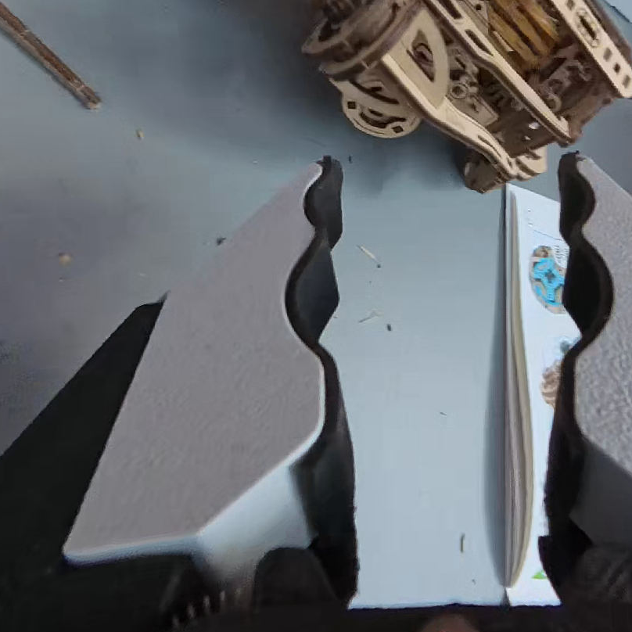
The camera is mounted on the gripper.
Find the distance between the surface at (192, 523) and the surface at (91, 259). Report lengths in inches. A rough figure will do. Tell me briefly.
About 5 in.
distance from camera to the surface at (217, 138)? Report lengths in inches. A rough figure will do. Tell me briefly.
I'd estimate 8 in.
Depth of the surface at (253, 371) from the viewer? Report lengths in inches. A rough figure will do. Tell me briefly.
It's 3 in away.
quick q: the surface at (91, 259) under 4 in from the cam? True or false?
False.
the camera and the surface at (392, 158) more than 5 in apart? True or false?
True.
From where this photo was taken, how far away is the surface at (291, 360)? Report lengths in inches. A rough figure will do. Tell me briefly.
Estimated at 3 in.
